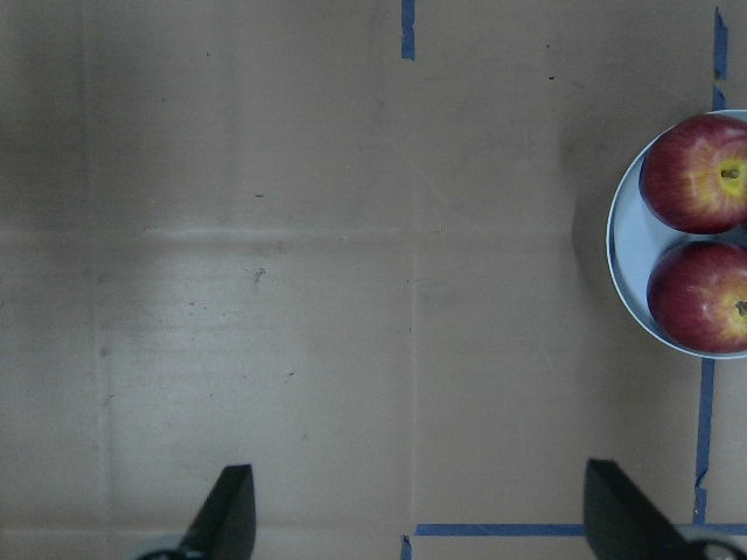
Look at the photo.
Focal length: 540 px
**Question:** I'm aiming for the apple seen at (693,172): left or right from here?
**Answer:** Pretty sure it's right.

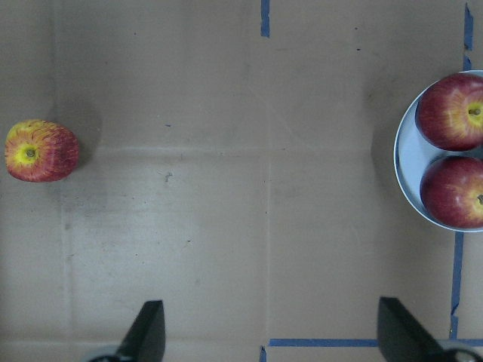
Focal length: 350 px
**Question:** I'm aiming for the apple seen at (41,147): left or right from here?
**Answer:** Pretty sure it's left.

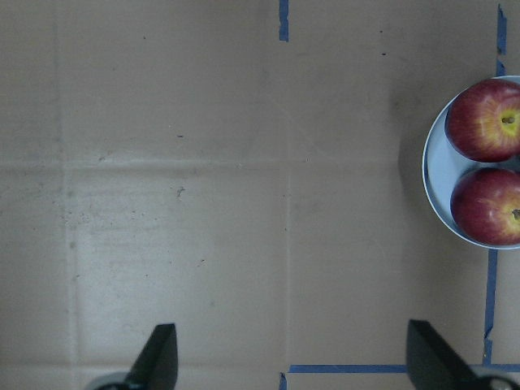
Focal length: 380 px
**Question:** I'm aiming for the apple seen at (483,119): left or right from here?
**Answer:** Pretty sure it's right.

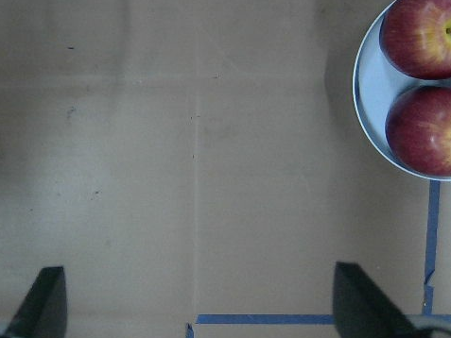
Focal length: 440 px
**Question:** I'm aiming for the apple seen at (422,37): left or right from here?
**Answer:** Pretty sure it's right.

